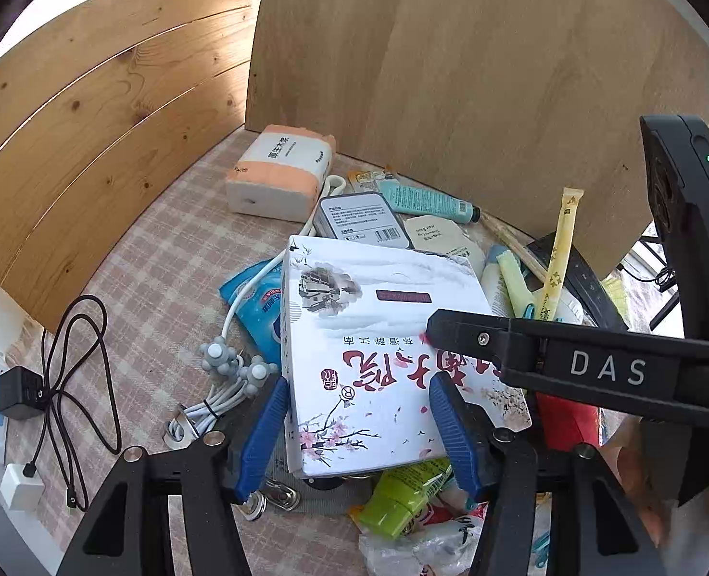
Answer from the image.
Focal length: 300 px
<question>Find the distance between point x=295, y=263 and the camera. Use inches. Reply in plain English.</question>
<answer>5.3 inches from the camera.</answer>
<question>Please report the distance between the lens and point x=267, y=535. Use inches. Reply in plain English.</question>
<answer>Close to 5.6 inches.</answer>
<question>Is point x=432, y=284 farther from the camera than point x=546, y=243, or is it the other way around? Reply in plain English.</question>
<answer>Point x=546, y=243 lies farther out.</answer>
